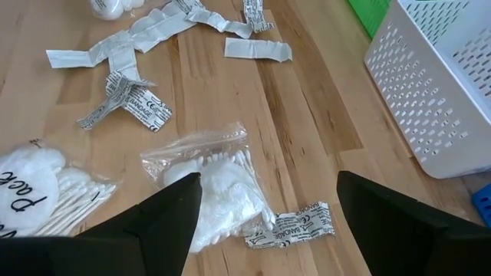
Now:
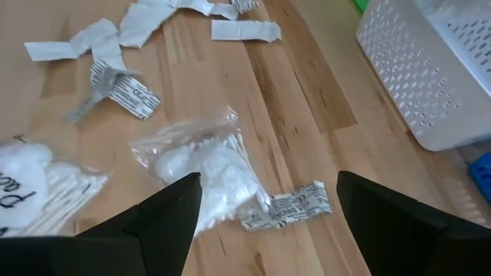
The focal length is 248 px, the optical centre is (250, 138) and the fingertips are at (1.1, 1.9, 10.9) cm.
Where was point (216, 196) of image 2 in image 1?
[222, 211]
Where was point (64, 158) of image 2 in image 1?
[76, 165]
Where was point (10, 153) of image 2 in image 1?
[25, 157]
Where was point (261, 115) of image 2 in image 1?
[269, 133]
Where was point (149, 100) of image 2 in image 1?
[161, 112]
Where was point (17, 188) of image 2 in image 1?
[29, 192]
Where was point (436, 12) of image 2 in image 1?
[442, 42]
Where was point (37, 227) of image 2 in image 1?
[44, 232]
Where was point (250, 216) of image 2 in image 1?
[254, 234]
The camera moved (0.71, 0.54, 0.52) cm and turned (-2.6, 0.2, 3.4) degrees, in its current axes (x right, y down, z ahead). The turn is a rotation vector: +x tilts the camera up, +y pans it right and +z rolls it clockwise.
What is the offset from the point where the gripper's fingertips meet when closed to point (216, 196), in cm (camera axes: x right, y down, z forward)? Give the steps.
In image 1: (222, 211)
Lens distortion: small
Corrected for the turn = (222, 211) rotated by (2.6, -0.2, -3.4) degrees = (225, 200)
Shift in x = 225 - 216 = 9 px, too small to triangulate
Estimated depth: about 18.2 cm
Right of the camera = (x - centre x) * depth / focal length = (216 - 250) * 18.2 / 248 = -2.5 cm
Down from the camera = (y - centre y) * depth / focal length = (196 - 138) * 18.2 / 248 = 4.3 cm
Offset = (right, down, depth) - fingertips = (-2.5, 4.3, 18.2) - (1.1, 1.9, 10.9) = (-3.6, 2.4, 7.3) cm
Between the fingers? no
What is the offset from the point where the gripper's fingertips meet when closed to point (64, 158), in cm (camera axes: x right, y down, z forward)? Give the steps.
In image 1: (76, 165)
Lens distortion: small
Corrected for the turn = (76, 165) rotated by (2.6, -0.2, -3.4) degrees = (77, 164)
Shift in x = 77 - 64 = 13 px
Pixels from centre = 77 - 250 = -173 px
Depth = (focal length * move right - pixels from centre * move ahead) / shift = (248 * 0.71 - (-173) * 0.52) / 13 = (176.08 - (-89.96)) / 13 = 266.04 / 13 = 20.5 cm
Right of the camera: about -15.6 cm
Down from the camera: about 1.7 cm
Offset = (right, down, depth) - fingertips = (-15.6, 1.7, 20.5) - (1.1, 1.9, 10.9) = (-16.7, -0.2, 9.6) cm
Between the fingers? no
